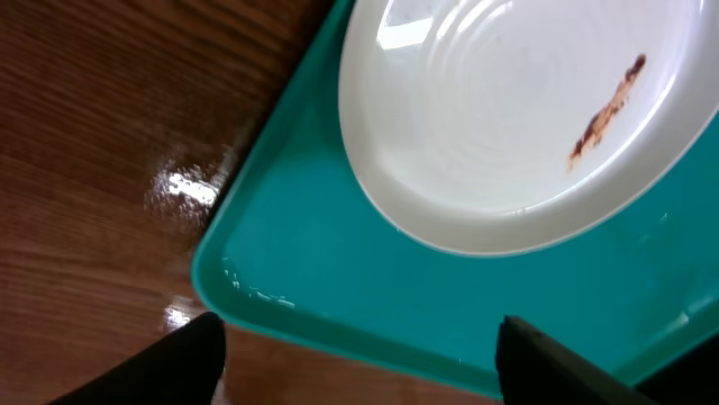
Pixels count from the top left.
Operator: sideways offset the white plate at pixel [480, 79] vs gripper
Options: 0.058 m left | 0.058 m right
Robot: 0.058 m right
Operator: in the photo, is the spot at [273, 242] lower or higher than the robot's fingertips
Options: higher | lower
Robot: higher
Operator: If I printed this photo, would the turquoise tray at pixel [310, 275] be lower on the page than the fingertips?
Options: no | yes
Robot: no
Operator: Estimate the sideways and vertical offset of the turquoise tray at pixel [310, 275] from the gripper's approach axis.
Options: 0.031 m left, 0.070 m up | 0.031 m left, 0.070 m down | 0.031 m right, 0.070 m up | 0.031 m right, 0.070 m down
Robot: 0.031 m left, 0.070 m down
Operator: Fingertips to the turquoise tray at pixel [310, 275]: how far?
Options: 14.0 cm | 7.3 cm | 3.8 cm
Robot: 14.0 cm
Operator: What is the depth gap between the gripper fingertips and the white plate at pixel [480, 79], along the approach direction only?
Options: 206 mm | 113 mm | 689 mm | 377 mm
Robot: 113 mm
